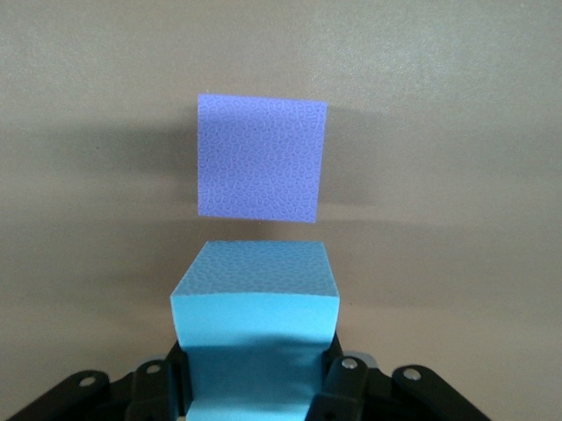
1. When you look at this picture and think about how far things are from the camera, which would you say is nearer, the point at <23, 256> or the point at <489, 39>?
That's the point at <489, 39>.
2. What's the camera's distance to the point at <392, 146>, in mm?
The depth is 217 mm.
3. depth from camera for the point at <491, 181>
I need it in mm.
About 222 mm from the camera.
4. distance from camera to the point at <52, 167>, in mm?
About 223 mm from the camera.
